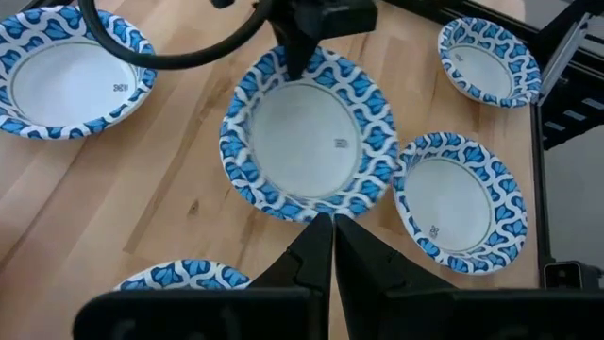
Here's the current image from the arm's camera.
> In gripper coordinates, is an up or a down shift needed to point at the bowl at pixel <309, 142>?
down
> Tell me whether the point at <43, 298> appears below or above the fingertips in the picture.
below
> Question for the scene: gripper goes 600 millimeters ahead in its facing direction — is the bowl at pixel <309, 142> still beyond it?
no
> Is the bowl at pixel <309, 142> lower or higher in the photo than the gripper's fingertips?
higher
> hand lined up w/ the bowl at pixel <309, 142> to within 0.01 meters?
no
